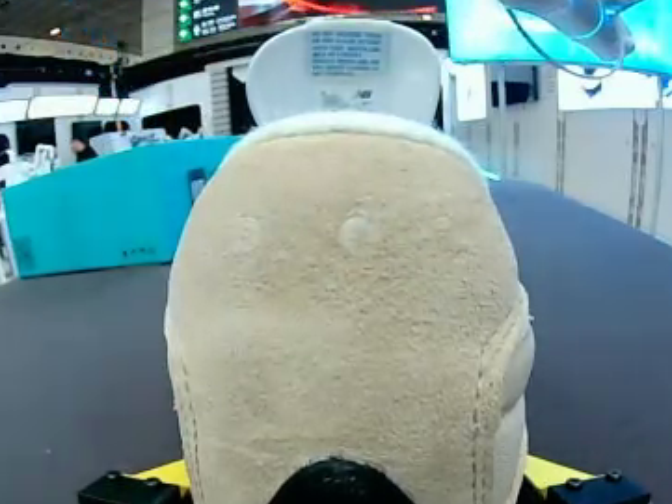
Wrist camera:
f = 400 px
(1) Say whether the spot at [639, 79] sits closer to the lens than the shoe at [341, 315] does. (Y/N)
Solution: N.
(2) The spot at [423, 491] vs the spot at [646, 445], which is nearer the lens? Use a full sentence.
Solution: Looking at the spot at [423, 491] and the spot at [646, 445], the camera sits closer to the spot at [423, 491].
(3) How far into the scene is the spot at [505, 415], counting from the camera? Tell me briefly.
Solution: The spot at [505, 415] is at a depth of 5.7 cm.
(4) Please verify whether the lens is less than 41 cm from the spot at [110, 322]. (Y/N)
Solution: Y.
